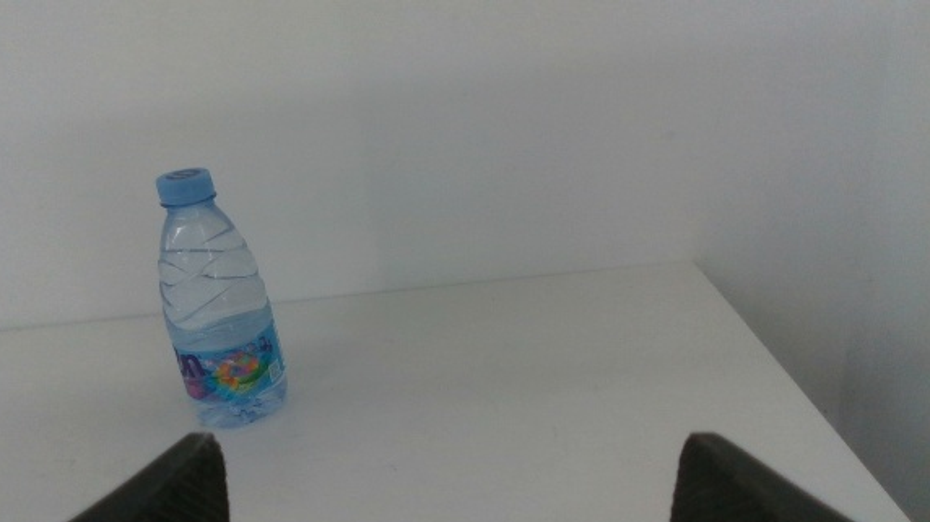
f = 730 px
Laterally, the bottle at [218, 311] lies away from the gripper tips by 125 mm to the left.
Along the tool axis, the bottle at [218, 311] sits beyond the tool tip by 314 mm.
